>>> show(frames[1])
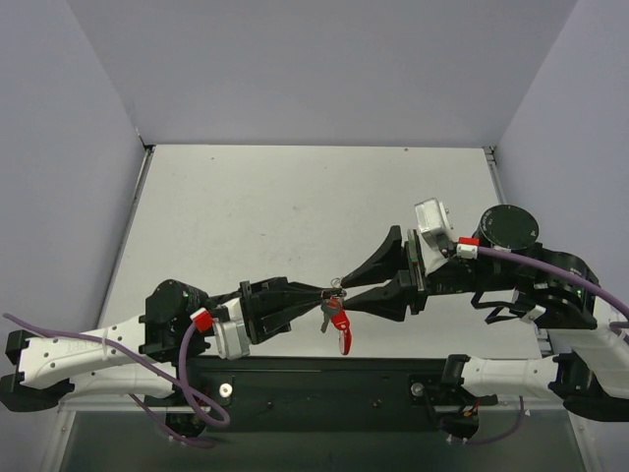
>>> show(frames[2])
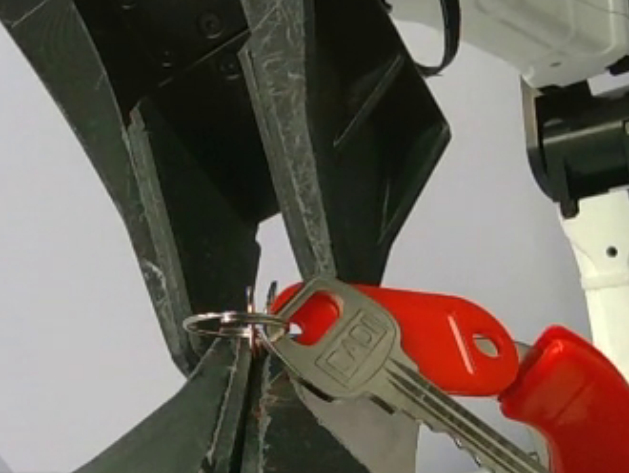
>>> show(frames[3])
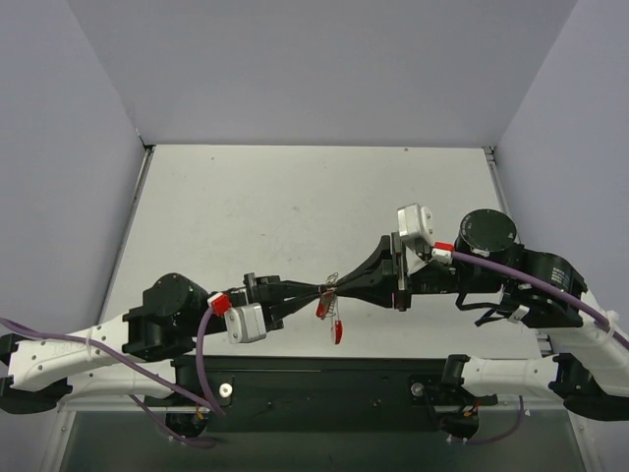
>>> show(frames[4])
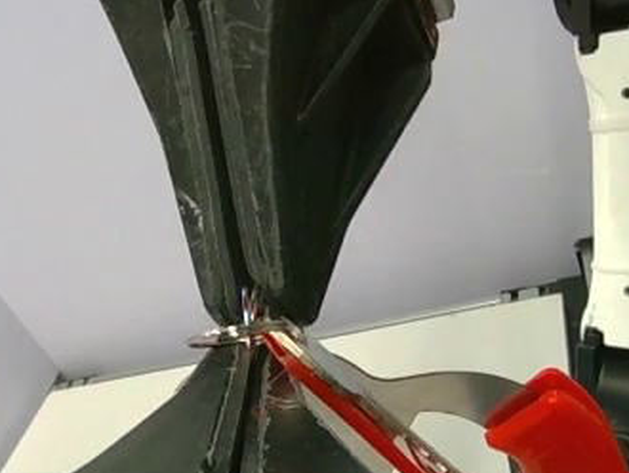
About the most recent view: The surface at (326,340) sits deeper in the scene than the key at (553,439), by 71.6 cm.
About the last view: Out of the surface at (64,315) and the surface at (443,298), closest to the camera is the surface at (443,298).
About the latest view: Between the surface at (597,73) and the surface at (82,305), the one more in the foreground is the surface at (597,73).
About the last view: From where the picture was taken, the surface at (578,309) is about 74.7 cm away.
